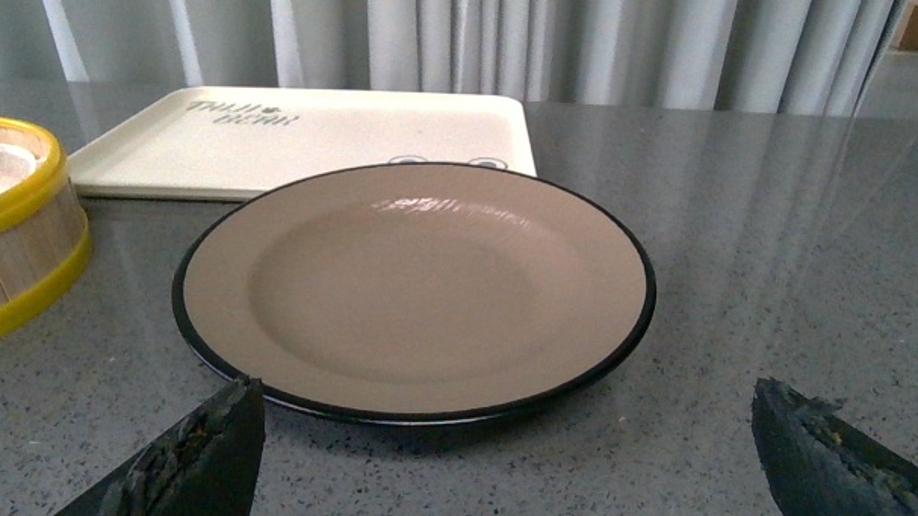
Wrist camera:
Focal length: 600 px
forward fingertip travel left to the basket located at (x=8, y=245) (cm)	19.1
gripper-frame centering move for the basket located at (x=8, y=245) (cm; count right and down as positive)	[-23.3, 7.7]
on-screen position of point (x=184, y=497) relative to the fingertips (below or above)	below
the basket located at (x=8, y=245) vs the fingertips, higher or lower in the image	higher
